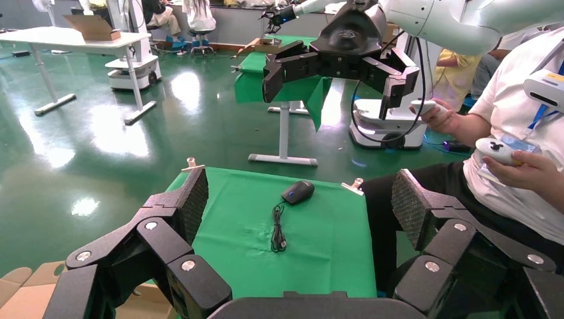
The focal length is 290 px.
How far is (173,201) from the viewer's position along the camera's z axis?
4.90 inches

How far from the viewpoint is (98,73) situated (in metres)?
3.74

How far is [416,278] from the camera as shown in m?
0.08

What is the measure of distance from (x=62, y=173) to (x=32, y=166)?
0.26 meters

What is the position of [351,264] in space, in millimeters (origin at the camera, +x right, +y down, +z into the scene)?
(156, 231, 657)

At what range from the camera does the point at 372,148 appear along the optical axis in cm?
240.0

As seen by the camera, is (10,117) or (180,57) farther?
(180,57)

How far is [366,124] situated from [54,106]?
2994 mm

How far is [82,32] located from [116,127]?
81.8 centimetres

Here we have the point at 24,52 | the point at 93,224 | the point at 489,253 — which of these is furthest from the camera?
the point at 24,52

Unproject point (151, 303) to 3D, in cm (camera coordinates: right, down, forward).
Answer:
(-24.9, 26.8, 54.7)

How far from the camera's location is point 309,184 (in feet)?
2.77

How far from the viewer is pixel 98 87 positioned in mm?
3340

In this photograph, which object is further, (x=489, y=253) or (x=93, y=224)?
(x=93, y=224)

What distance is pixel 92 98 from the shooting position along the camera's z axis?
3.05 m

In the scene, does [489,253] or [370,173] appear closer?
[489,253]

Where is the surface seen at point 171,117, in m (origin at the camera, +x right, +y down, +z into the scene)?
(-1.079, -0.443, 2.795)

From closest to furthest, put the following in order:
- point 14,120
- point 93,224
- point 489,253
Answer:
point 489,253
point 93,224
point 14,120

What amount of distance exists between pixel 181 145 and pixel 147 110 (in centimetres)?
82.5

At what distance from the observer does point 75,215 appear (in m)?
1.68

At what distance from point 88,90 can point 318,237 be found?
138.94 inches

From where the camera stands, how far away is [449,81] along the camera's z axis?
2625 mm

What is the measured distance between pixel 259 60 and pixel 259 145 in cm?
74.5
